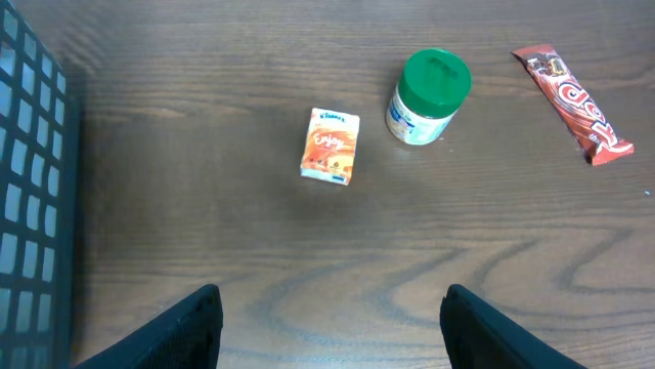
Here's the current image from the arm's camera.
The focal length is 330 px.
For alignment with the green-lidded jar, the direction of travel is right.
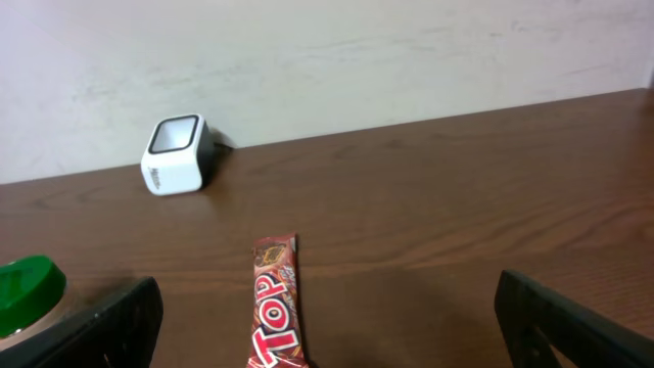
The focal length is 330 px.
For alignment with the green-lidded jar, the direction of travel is left.
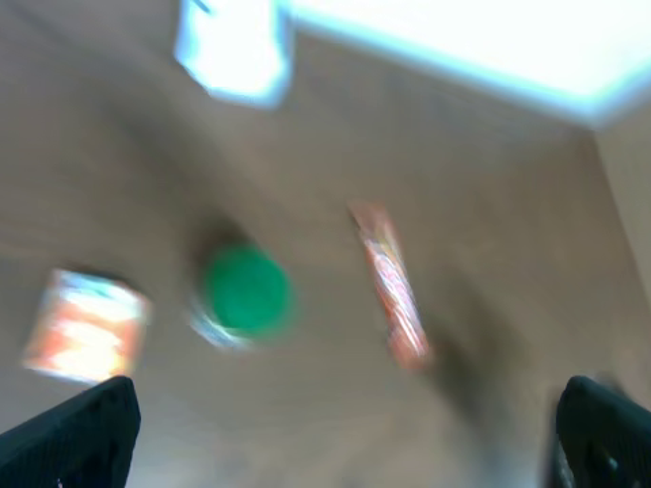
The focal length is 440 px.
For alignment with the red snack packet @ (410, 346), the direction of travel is right.
